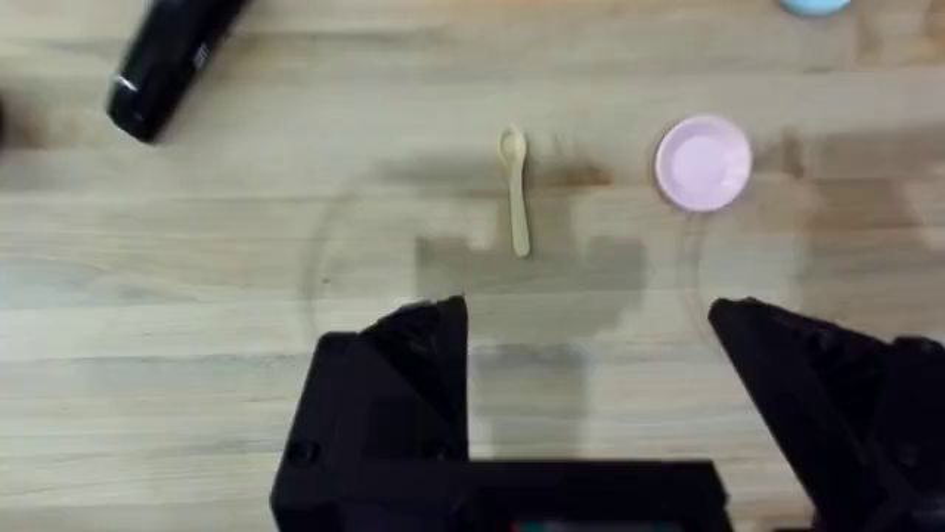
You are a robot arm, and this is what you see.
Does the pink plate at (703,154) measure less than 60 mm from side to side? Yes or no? No.
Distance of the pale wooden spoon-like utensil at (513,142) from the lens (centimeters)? 46.2 cm.
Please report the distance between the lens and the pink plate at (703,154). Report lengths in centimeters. 45.6 cm.
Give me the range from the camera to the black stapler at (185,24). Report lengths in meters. 0.412 m.
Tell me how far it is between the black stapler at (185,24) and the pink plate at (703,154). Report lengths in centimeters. 42.9 cm.
